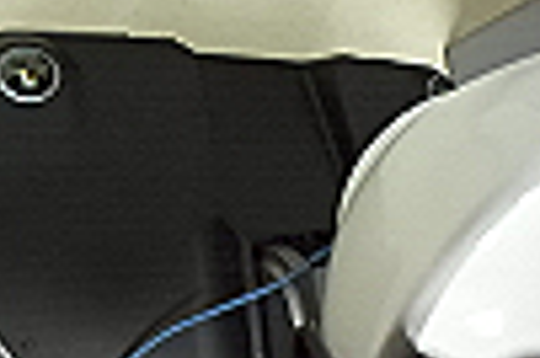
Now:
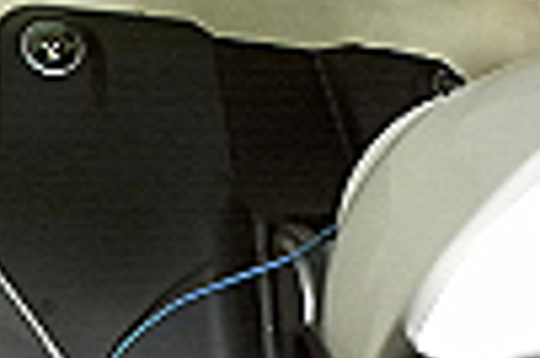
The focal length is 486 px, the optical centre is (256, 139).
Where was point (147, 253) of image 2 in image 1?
[130, 284]
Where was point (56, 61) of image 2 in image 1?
[32, 87]
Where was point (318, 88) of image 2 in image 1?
[306, 102]
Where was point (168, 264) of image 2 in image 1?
[153, 294]
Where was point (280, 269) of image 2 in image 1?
[270, 296]
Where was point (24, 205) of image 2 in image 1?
[0, 240]
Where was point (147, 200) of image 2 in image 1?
[129, 228]
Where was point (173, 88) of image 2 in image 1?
[155, 110]
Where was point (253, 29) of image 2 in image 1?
[241, 41]
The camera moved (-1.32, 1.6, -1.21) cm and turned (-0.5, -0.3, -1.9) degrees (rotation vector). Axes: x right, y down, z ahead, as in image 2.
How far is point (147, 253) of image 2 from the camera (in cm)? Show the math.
Match in image 1: (130, 284)
Lens distortion: small
Without the rotation = (130, 284) rotated by (0.5, 0.3, 1.9) degrees = (128, 275)
Shift in y = 275 - 253 = 22 px
Pixels from centre = 275 - 139 = 136 px
Depth = (focal length · move down - pixels from centre · move ahead) / shift = (486 · 1.6 - 136 · (-1.21)) / 22 = (777.6 - (-164.56)) / 22 = 942.16 / 22 = 42.8 cm
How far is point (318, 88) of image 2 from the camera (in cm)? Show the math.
Match in image 1: (306, 102)
Lens distortion: small
Without the rotation = (306, 102) rotated by (0.5, 0.3, 1.9) degrees = (310, 99)
Shift in y = 99 - 88 = 11 px
Pixels from centre = 99 - 139 = -40 px
Depth = (focal length · move down - pixels from centre · move ahead) / shift = (486 · 1.6 - (-40) · (-1.21)) / 11 = (777.6 - 48.4) / 11 = 729.2 / 11 = 66.3 cm
